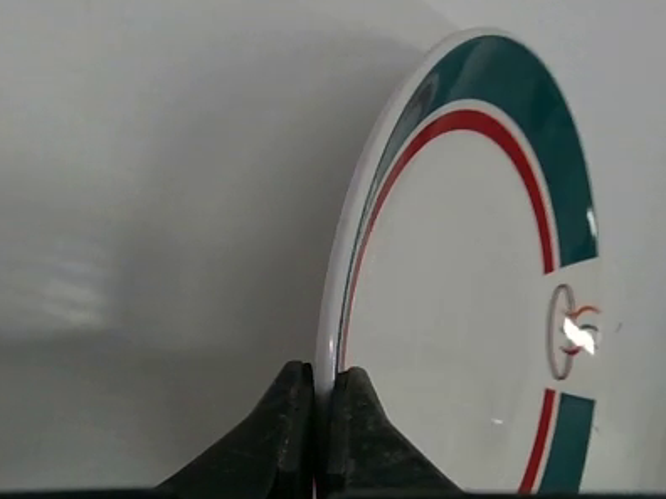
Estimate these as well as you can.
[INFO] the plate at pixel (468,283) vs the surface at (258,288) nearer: The surface at (258,288)
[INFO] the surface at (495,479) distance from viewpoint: 233 millimetres
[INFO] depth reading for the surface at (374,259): 202 millimetres
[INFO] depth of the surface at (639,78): 321 millimetres
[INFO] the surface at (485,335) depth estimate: 236 millimetres
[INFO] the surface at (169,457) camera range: 171 millimetres
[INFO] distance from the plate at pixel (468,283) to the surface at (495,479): 74 millimetres
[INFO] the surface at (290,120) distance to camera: 197 millimetres
